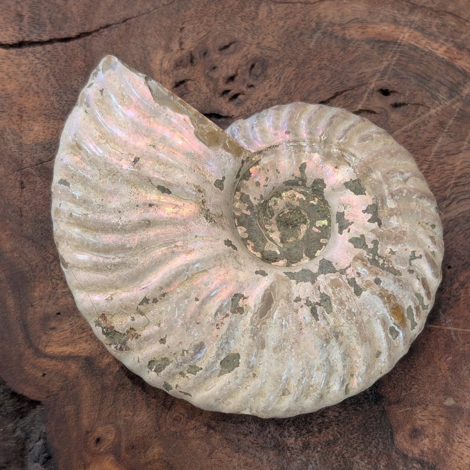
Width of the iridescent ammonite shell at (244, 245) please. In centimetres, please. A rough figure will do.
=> approximately 9 centimetres
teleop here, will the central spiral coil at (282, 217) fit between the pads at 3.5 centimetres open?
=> yes
